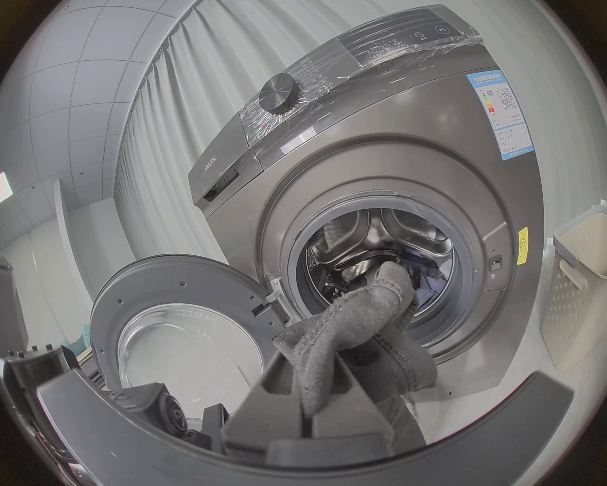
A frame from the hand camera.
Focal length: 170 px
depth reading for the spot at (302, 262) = 31.9 centimeters.
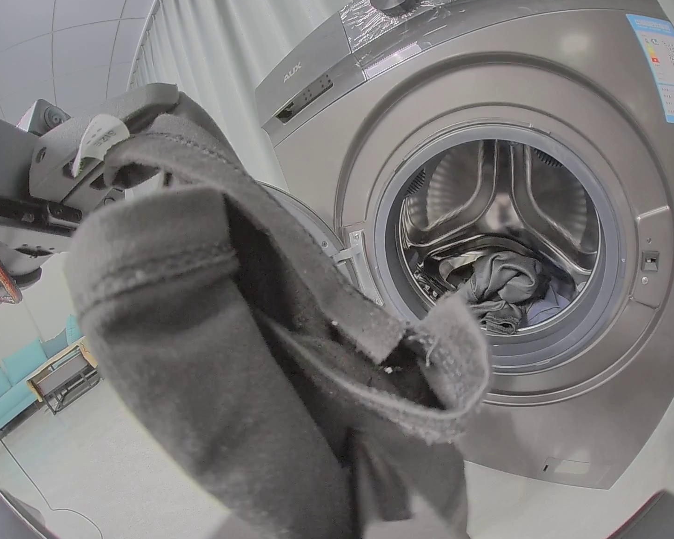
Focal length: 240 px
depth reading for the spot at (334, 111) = 31.3 centimeters.
